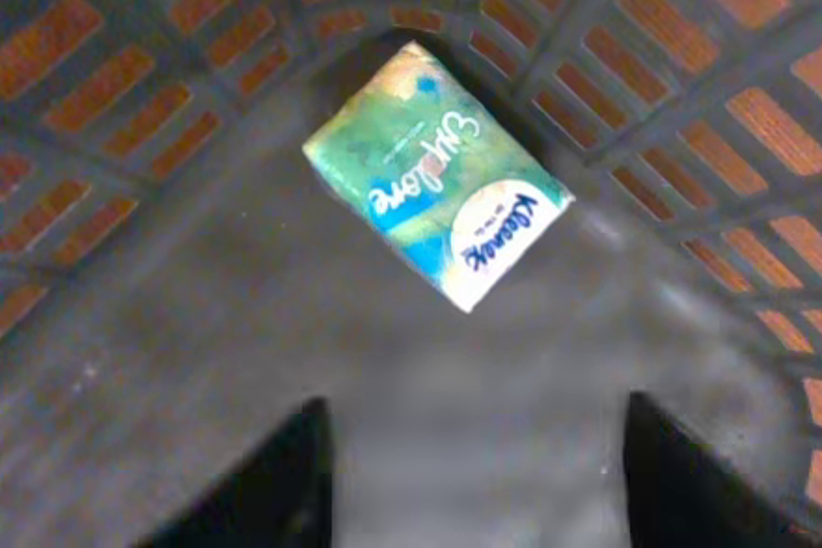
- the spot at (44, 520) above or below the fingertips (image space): below
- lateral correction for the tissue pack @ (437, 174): left
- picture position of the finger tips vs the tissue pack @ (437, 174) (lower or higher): lower
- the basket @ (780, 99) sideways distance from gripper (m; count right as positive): 0.060
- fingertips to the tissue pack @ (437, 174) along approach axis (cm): 10.3
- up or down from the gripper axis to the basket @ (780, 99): up
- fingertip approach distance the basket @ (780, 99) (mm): 47
